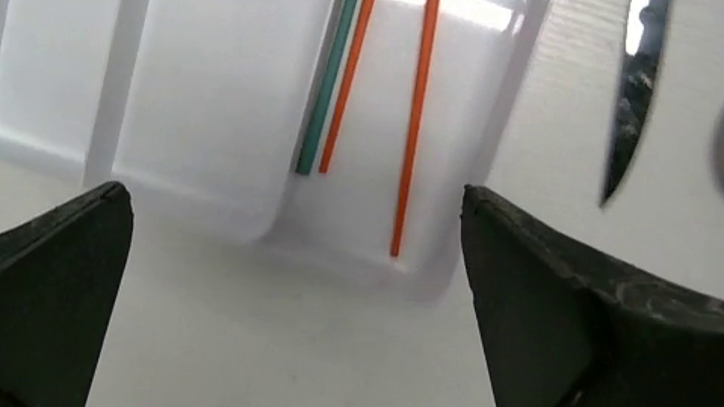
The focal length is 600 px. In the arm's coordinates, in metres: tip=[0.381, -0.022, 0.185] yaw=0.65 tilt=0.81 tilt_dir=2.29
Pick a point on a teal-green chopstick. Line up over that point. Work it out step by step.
Teal-green chopstick: pixel (321, 108)
Going straight down, the gripper lands at: (329, 137)
Offset right in the image ≈ -0.005 m
Offset up in the image ≈ 0.015 m
Image right, in the arm's axes = (cos(yaw), sin(yaw)) = (cos(0.65), sin(0.65)) = (0.796, 0.605)
Image up, in the arm's axes = (-sin(yaw), cos(yaw)) = (-0.605, 0.796)
Move = offset right · image right + offset up · image up = -0.005 · (0.796, 0.605) + 0.015 · (-0.605, 0.796) = (-0.013, 0.009) m
Target = tip + move = (0.381, -0.022) + (-0.013, 0.009) = (0.368, -0.013) m
Distance to move = √((-0.013)² + 0.009²) = 0.016 m
Lined up before the move (within 0.02 m)? 0.016 < 0.02, so yes
